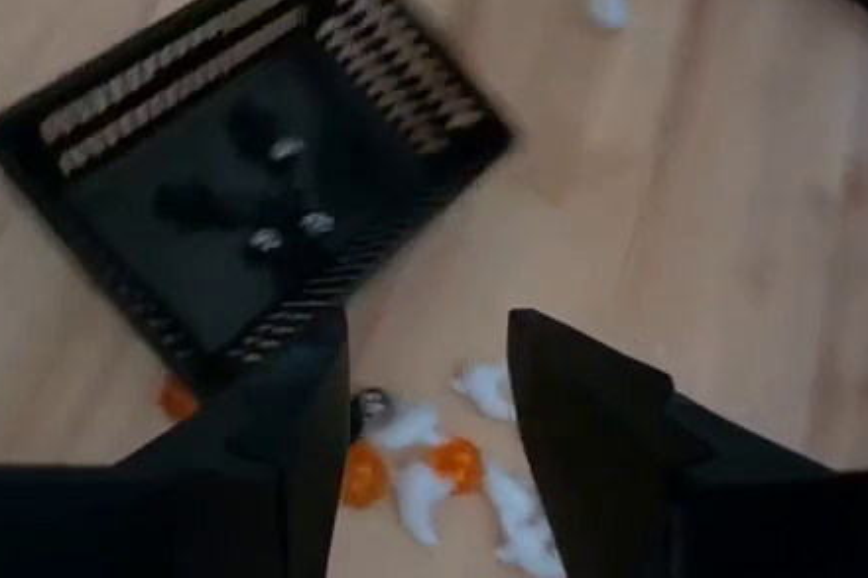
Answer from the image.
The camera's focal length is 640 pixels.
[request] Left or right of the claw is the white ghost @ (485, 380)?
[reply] From what I can see, right.
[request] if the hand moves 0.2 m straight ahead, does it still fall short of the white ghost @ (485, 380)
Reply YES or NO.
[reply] NO
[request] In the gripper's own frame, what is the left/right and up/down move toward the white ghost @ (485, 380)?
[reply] Go 0.032 m to the right and 0.101 m down.
